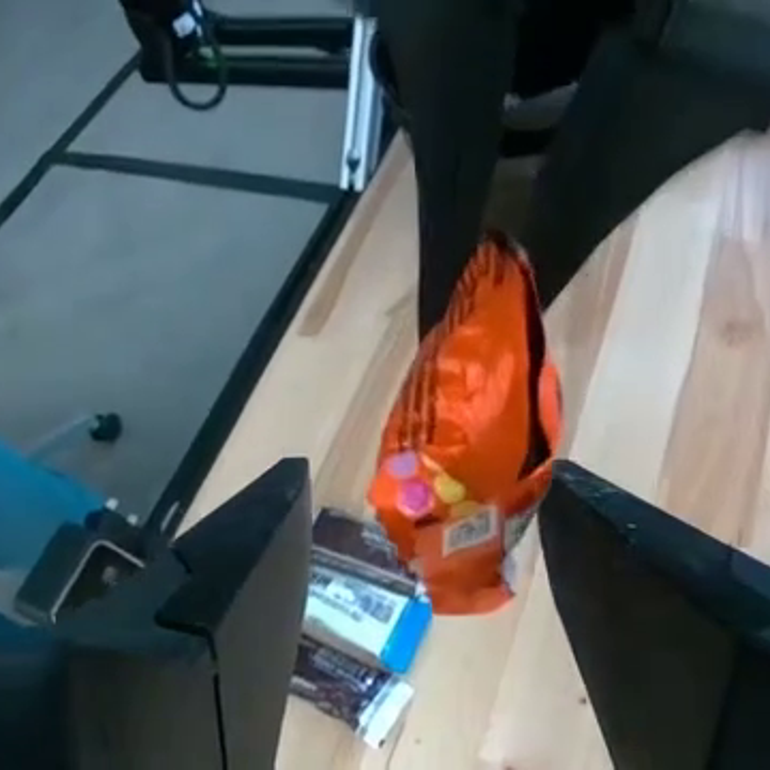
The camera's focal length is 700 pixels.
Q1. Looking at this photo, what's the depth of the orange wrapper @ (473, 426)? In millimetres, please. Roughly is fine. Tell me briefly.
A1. The orange wrapper @ (473, 426) sits about 102 millimeters away.

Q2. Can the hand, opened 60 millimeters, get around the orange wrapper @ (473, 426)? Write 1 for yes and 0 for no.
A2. 1

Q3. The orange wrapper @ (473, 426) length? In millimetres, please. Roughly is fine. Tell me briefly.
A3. About 55 millimeters.

